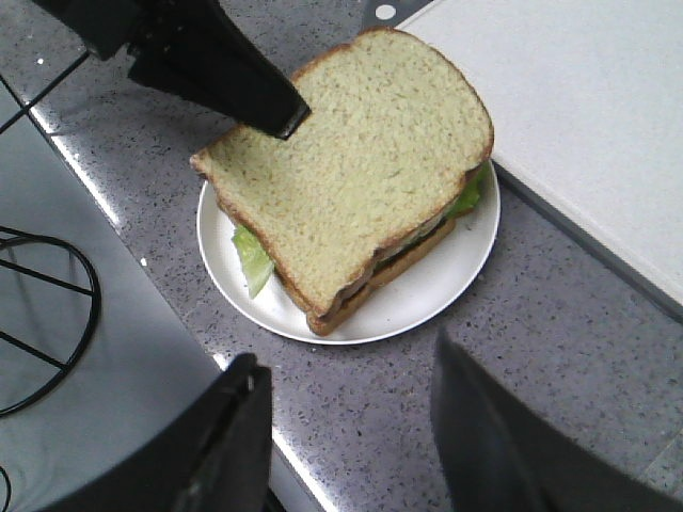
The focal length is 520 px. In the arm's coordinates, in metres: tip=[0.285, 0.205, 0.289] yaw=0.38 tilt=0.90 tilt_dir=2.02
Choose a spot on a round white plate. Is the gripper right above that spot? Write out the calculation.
Round white plate: at (434, 282)
Where the gripper would land: (385, 484)
Gap right in the picture ≈ 0.035 m
Gap up in the picture ≈ 0.103 m
Picture right, in the arm's axes = (cos(yaw), sin(yaw)) = (cos(0.38), sin(0.38)) = (0.929, 0.371)
Picture up, in the arm's axes = (-sin(yaw), cos(yaw)) = (-0.371, 0.929)
Move = gap right * picture right + gap up * picture up = 0.035 * (0.929, 0.371) + 0.103 * (-0.371, 0.929) = (-0.006, 0.109) m
Goal = tip + move = (0.285, 0.205) + (-0.006, 0.109) = (0.279, 0.314) m
Length of the move = sqrt((-0.006)^2 + 0.109^2) = 0.109 m
Lined up (within 0.02 m)? 0.109 >= 0.02, so no
